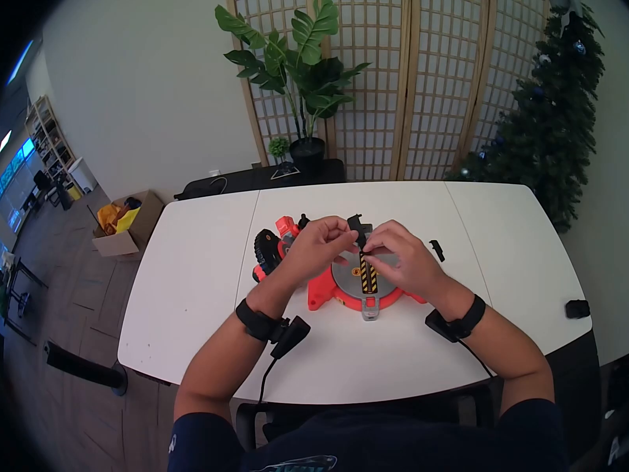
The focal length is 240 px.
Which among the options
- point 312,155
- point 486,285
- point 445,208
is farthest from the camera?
point 312,155

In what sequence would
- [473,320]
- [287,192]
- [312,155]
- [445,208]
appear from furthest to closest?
[312,155] → [287,192] → [445,208] → [473,320]

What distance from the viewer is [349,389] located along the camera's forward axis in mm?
370

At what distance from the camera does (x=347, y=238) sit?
13.27 inches

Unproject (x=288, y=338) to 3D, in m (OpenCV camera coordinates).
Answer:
(-0.039, 0.144, 0.320)

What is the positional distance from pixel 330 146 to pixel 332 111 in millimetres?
258

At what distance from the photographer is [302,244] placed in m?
0.326

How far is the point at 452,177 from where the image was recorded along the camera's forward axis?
1142mm

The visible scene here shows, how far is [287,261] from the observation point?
1.050 ft

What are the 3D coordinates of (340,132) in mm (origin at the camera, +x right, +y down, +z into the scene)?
(130, -554, 1208)

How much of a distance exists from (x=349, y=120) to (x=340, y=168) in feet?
0.887

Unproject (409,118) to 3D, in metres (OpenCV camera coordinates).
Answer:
(0.477, -0.618, 1.082)

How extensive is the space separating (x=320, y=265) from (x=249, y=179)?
1.109 meters

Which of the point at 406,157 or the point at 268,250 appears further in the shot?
the point at 406,157

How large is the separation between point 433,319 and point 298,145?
1.039 m

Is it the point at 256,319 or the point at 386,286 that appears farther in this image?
the point at 386,286

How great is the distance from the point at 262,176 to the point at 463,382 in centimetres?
129.0

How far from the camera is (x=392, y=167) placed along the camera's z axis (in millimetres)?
1334

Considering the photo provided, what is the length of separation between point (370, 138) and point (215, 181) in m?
0.943

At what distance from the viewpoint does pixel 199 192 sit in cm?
126.8

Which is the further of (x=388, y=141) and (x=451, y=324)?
(x=388, y=141)

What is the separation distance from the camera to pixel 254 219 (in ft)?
2.243

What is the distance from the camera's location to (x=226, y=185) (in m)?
1.297
